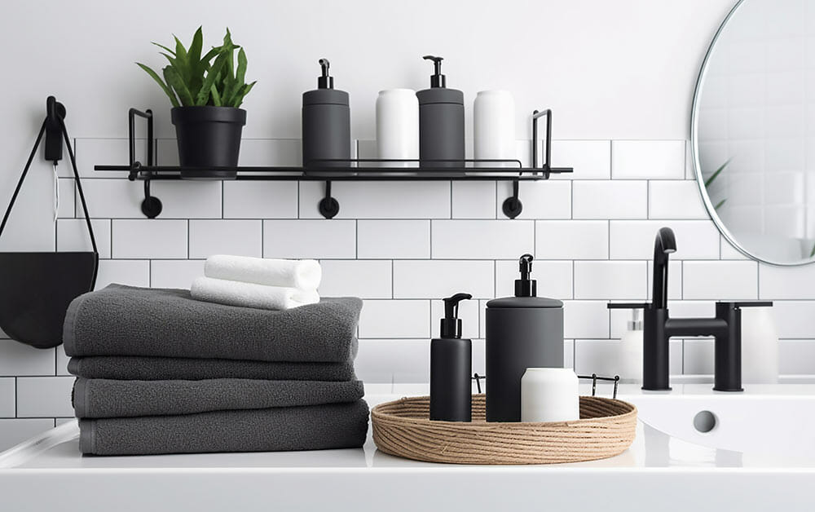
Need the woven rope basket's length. about 0.28m
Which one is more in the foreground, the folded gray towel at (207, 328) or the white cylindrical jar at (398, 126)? the folded gray towel
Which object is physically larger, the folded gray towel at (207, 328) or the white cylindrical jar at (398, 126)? the folded gray towel
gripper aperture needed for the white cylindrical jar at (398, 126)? about 0.07m
